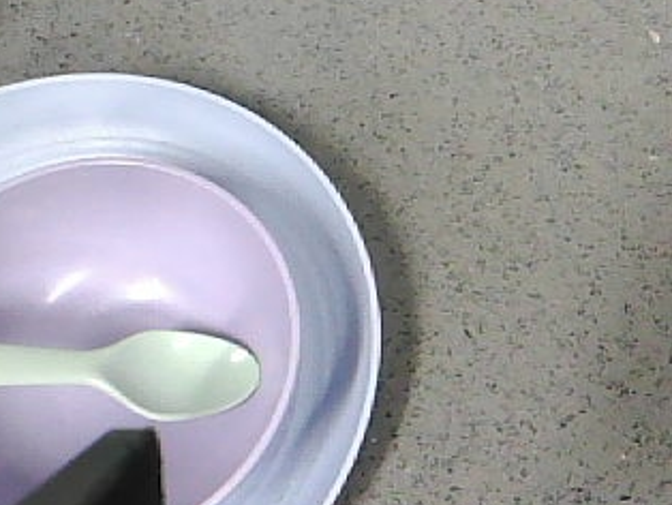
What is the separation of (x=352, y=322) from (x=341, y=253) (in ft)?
0.082

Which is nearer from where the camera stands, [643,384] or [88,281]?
[643,384]

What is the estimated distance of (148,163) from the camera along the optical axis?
37.0 cm

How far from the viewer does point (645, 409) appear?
363 millimetres

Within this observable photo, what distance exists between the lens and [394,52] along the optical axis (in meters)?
0.443

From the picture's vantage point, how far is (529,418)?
0.365 metres

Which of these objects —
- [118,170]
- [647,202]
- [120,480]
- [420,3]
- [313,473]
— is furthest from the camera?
[420,3]

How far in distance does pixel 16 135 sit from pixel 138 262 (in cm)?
7.7

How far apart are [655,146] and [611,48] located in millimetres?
51

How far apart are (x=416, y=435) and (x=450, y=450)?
13 mm

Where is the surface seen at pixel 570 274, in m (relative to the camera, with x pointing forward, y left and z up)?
(0.389, -0.088, -0.009)

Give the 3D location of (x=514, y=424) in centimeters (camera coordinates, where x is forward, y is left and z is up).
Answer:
(36.4, -6.2, -6.0)

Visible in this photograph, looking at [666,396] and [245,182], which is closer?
[666,396]

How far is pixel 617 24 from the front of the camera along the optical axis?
440 mm

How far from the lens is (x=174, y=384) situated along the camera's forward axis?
1.220 feet

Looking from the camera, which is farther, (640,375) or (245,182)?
(245,182)

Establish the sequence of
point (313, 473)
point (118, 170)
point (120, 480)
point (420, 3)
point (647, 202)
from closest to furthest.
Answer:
point (120, 480) → point (313, 473) → point (118, 170) → point (647, 202) → point (420, 3)

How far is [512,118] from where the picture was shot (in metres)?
0.422

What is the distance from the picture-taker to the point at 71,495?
0.327ft

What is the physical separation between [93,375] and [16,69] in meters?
0.159

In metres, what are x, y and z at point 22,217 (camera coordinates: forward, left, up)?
(0.383, 0.109, 0.012)

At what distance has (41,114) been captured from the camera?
425 mm

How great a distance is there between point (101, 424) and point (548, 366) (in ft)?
0.516
